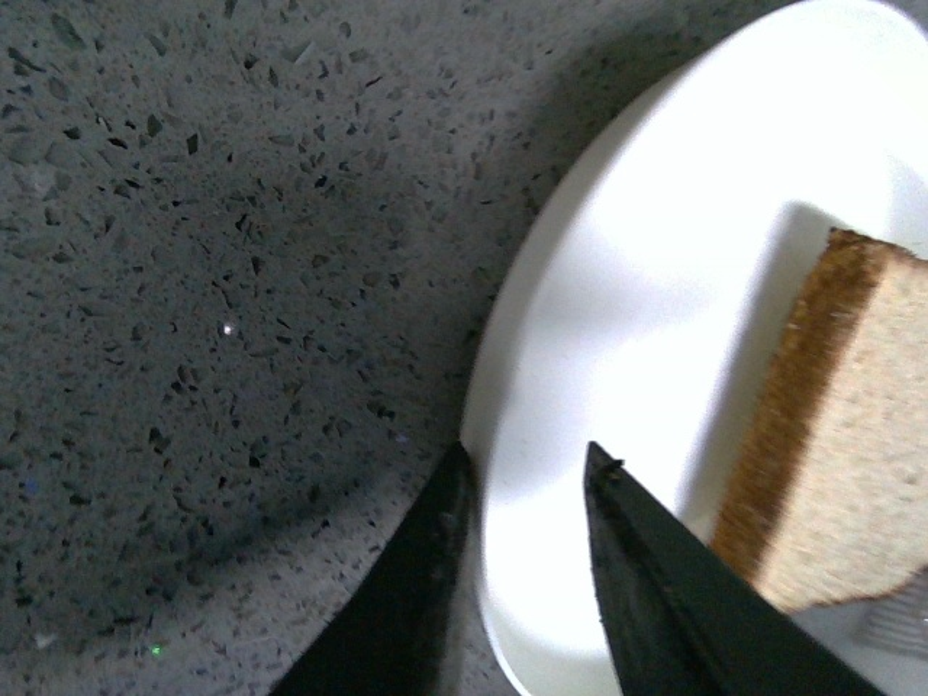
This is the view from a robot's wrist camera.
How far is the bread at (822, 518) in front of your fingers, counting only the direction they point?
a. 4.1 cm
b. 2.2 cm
b

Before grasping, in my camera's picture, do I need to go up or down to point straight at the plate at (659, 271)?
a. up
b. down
a

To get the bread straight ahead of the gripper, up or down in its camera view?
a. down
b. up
a

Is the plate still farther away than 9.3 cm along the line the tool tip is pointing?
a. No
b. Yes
a

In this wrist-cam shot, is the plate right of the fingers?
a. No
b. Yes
b

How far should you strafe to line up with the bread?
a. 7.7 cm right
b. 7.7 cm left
a

